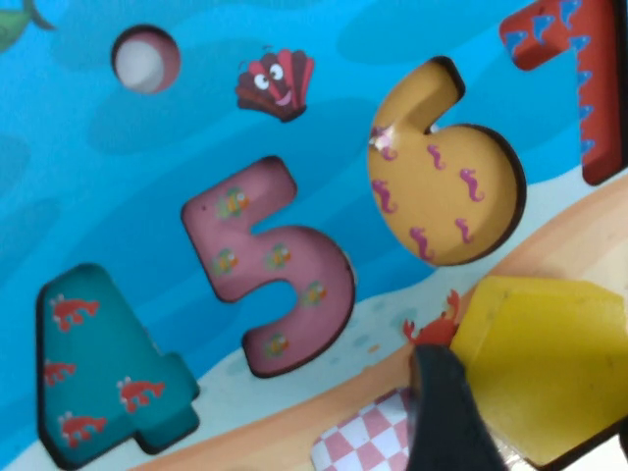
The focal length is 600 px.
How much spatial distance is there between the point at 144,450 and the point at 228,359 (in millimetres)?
31

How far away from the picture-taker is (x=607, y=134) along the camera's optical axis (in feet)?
0.56

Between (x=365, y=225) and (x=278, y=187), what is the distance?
0.084 ft

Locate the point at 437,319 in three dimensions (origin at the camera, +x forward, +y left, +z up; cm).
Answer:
(16.5, -3.3, -2.2)

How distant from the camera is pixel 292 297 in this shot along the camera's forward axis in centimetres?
16.1

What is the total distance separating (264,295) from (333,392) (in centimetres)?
3.2

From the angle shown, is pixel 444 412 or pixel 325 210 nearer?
pixel 444 412

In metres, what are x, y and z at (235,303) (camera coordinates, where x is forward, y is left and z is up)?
(0.158, 0.021, -0.017)

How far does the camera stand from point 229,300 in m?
0.16

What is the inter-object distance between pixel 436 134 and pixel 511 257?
40 millimetres

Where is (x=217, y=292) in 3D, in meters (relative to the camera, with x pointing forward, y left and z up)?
(0.157, 0.026, -0.014)

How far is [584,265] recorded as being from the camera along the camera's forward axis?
168 mm

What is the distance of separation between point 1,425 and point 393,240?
0.11 meters

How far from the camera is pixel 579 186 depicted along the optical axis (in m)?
0.17

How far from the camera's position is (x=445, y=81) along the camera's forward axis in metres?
0.16

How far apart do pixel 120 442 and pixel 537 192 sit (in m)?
0.13

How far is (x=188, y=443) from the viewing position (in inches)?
6.19

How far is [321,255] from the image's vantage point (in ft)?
0.53

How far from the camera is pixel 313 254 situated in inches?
6.34

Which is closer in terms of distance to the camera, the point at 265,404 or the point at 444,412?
the point at 444,412

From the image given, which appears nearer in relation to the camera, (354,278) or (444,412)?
(444,412)
